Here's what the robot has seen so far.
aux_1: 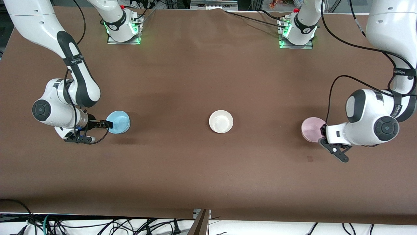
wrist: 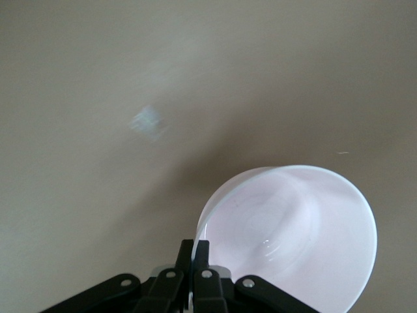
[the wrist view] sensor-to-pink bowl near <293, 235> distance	0.218 meters
